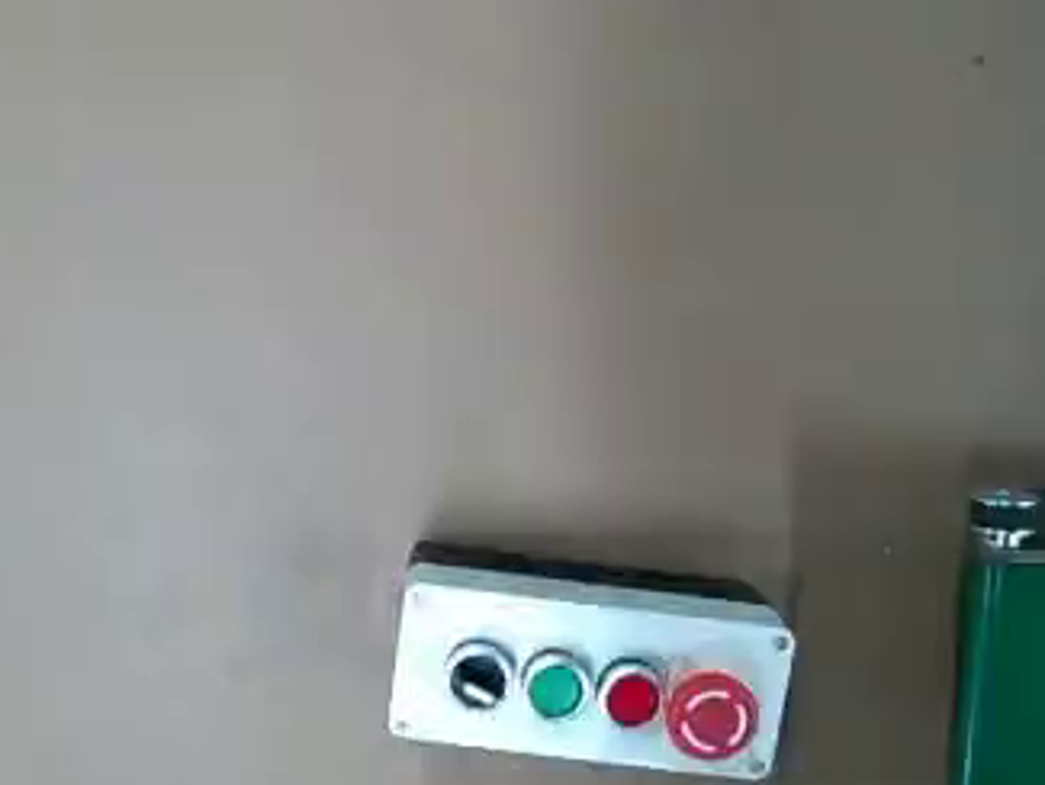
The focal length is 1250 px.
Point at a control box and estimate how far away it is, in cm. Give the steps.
Location: (612, 667)
Opposite edges: (401, 638), (787, 687)
Size in the image = √((787 - 401)² + (687 - 638)²) = 389 px
Physical size ≈ 16.9 cm
Distance from the camera = focal length · physical size / size in the image = 1250 · 16.9 / 389 = 54.3 cm
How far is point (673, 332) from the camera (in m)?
0.58
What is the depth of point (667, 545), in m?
0.60
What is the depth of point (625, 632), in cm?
53.7
